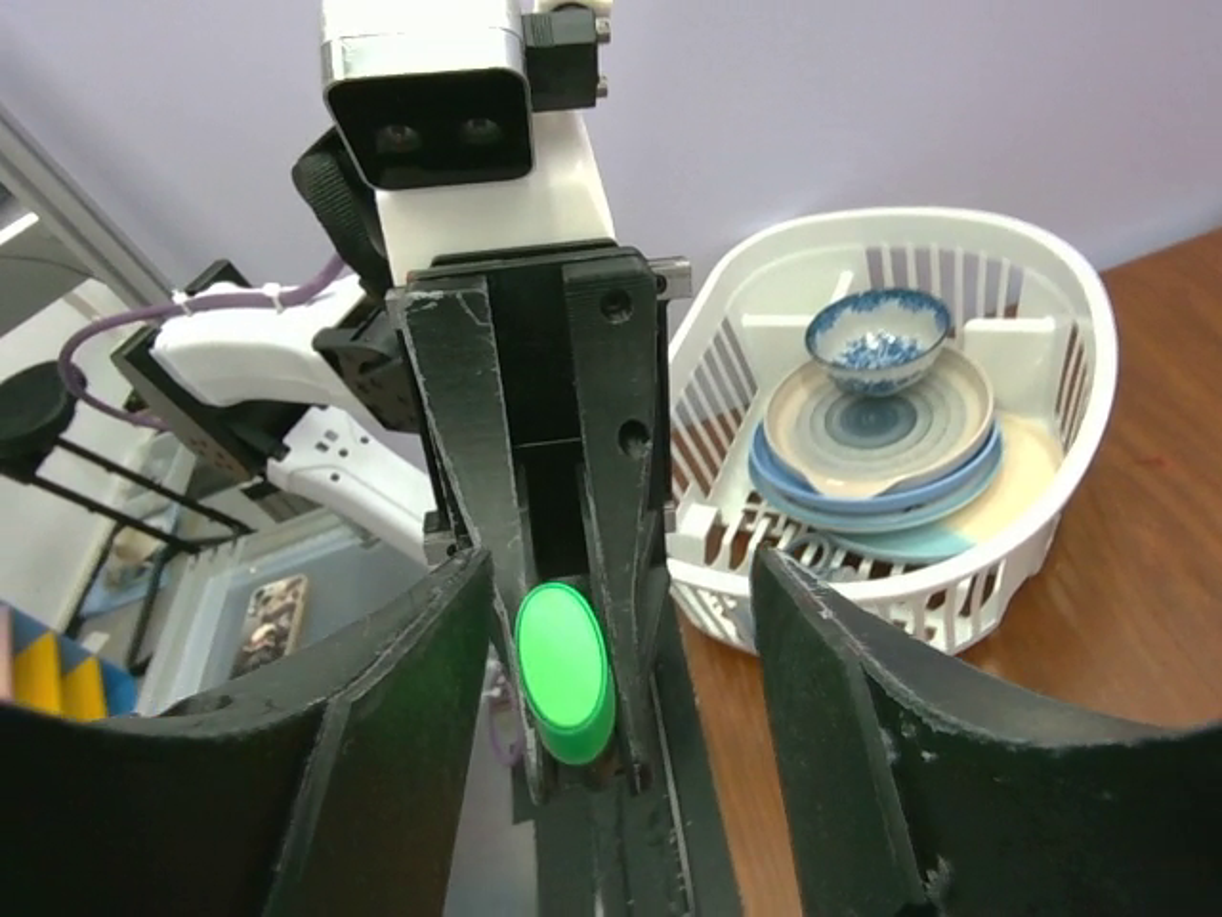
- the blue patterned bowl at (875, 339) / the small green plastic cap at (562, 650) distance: 60 centimetres
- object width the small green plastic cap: 2 centimetres
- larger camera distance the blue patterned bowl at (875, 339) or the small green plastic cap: the blue patterned bowl
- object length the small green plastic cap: 4 centimetres
